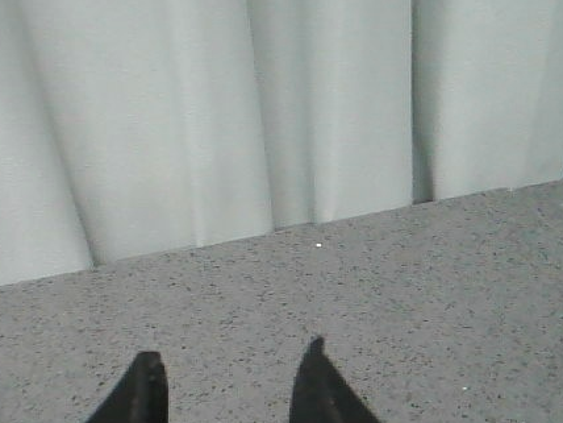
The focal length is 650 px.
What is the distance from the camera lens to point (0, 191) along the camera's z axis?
18.38 inches

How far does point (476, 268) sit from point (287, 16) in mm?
246

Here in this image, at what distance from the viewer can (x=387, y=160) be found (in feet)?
1.87

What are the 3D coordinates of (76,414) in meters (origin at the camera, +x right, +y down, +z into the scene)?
(-0.132, 0.131, 0.412)

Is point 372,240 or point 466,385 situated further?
point 372,240

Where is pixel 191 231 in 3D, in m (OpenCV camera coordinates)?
(-0.078, 0.017, 0.556)

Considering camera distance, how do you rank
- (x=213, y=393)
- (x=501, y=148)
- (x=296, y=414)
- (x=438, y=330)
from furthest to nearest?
1. (x=501, y=148)
2. (x=438, y=330)
3. (x=213, y=393)
4. (x=296, y=414)

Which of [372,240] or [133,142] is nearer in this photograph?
[133,142]

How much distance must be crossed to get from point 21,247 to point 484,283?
36.2 centimetres

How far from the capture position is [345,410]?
0.09 metres

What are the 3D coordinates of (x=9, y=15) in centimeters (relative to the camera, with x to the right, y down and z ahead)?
(-18.0, -13.0, 42.1)

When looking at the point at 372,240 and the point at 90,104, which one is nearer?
the point at 90,104

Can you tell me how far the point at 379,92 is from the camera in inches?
20.93

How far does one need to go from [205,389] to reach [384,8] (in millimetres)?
305

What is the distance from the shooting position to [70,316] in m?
0.48

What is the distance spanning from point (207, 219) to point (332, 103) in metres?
0.14

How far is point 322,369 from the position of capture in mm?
105

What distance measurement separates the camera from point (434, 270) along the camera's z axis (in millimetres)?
526

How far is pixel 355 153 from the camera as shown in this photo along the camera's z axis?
0.55 metres

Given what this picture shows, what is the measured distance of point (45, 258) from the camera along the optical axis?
1.681 feet

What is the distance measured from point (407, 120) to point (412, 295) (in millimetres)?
152

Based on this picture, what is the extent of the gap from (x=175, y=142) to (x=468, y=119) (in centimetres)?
25.2

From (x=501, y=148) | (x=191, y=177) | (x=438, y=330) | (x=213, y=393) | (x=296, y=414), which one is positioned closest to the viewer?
(x=296, y=414)
